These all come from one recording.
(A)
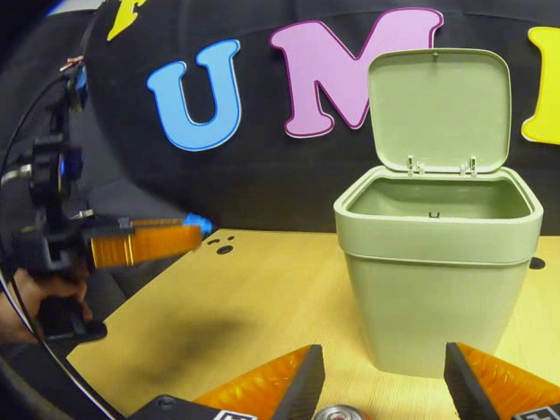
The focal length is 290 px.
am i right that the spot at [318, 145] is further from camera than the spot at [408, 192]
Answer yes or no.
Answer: yes
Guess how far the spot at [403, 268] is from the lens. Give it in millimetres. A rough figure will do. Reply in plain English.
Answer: The spot at [403, 268] sits about 226 millimeters away.
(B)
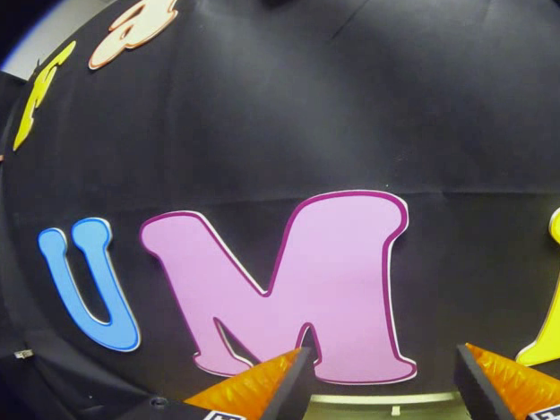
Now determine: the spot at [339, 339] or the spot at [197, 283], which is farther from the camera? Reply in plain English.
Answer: I think the spot at [197, 283].
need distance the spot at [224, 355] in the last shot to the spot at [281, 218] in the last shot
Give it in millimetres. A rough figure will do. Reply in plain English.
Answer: It's about 259 millimeters.
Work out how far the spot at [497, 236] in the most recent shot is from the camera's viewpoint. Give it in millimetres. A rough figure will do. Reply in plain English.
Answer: The camera is 228 millimeters from the spot at [497, 236] in the most recent shot.
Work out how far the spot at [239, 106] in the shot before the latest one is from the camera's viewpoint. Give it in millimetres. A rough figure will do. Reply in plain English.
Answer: Looks like 632 millimeters.
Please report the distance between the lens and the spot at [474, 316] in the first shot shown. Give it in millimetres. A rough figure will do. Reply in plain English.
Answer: Close to 203 millimeters.
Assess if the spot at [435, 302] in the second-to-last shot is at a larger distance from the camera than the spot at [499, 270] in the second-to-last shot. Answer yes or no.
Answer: yes
